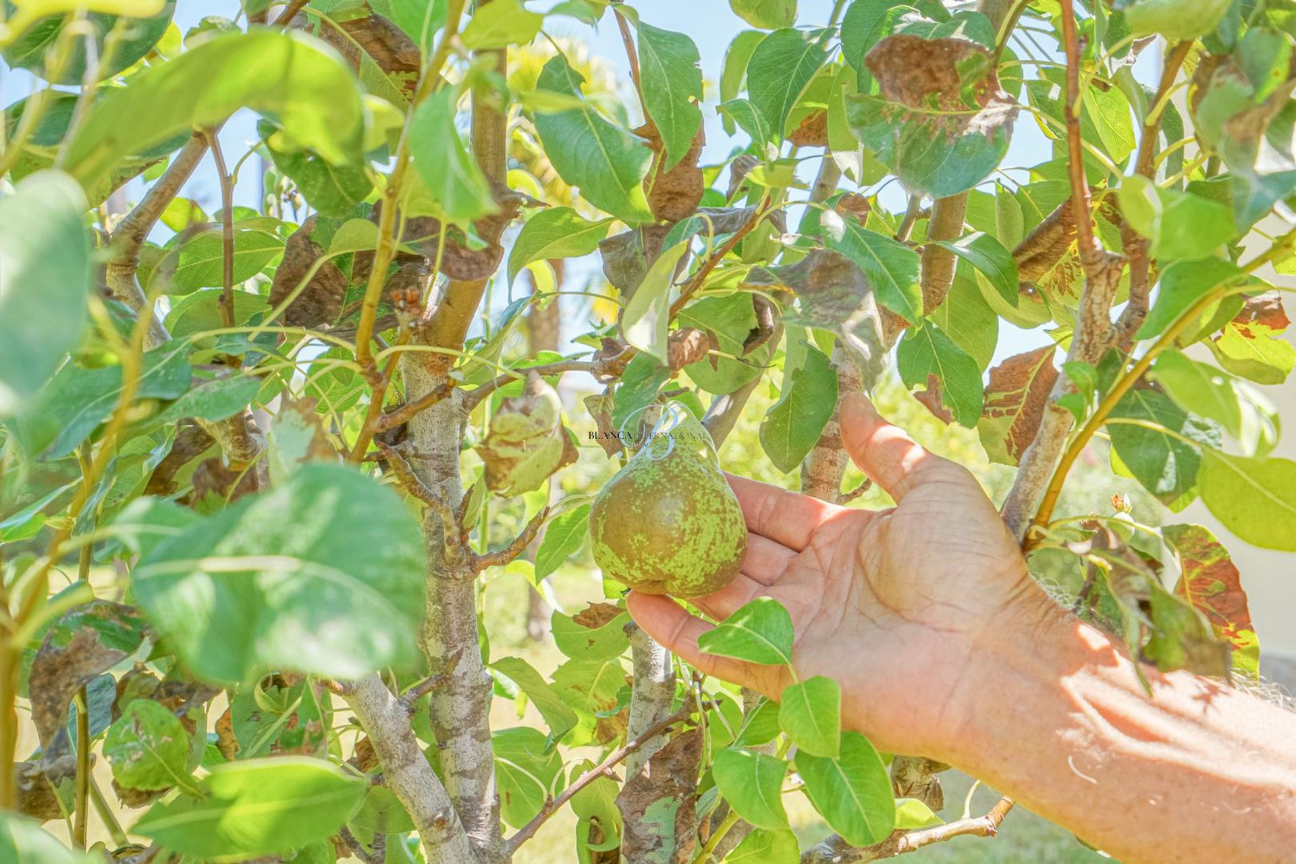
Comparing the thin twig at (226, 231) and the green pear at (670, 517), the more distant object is the green pear.
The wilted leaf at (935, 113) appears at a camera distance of fifty-one centimetres.
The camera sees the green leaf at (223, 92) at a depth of thirty-four centimetres.
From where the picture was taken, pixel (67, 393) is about forty-two centimetres away.
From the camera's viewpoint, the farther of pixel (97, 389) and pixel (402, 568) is pixel (97, 389).
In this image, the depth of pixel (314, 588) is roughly thirty-three centimetres.
